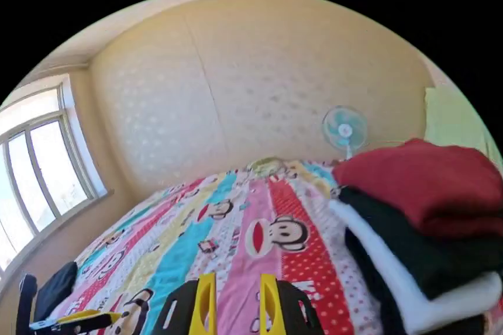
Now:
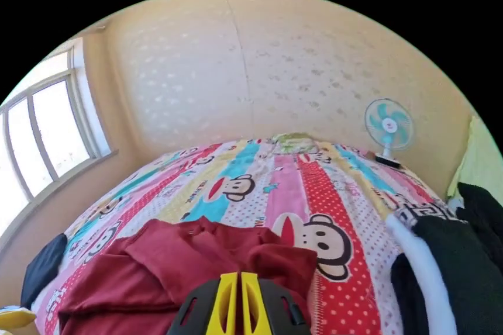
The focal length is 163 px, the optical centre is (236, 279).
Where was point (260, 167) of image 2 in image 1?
[237, 192]
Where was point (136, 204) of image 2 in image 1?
[138, 233]
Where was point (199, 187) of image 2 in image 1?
[189, 214]
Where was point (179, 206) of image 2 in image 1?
[175, 229]
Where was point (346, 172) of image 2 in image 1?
[309, 181]
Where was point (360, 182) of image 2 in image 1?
[321, 186]
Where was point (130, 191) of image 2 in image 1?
[130, 224]
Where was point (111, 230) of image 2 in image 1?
[119, 253]
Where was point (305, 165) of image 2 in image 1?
[274, 184]
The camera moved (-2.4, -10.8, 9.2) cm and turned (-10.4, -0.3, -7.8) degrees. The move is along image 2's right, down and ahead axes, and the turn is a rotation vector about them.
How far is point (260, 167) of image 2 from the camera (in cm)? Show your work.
Same point in image 1: (237, 192)
Lens distortion: too large to triangulate
Depth by eye ≈ 63.3 cm
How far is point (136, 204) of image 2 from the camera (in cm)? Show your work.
Same point in image 1: (138, 233)
Lens distortion: too large to triangulate
Depth by eye ≈ 58.4 cm
